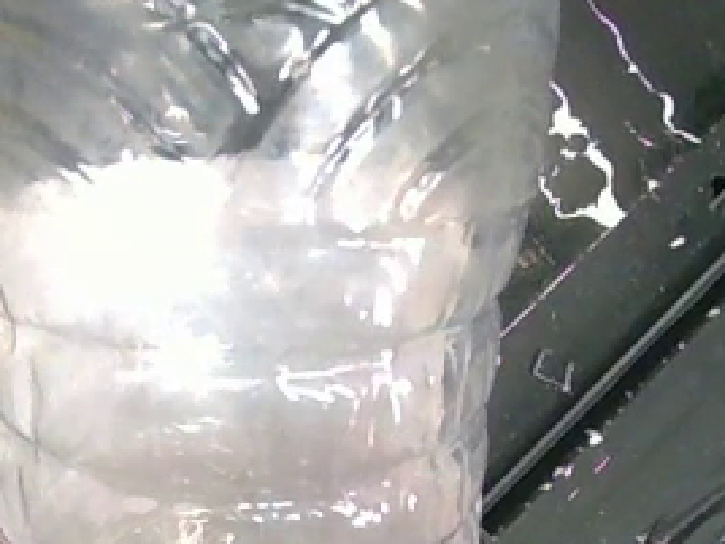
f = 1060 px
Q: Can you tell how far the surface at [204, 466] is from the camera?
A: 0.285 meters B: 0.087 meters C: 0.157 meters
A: B
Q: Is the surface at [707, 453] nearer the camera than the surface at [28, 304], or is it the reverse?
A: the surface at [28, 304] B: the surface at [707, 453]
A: A
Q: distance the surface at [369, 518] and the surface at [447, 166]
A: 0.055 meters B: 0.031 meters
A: B
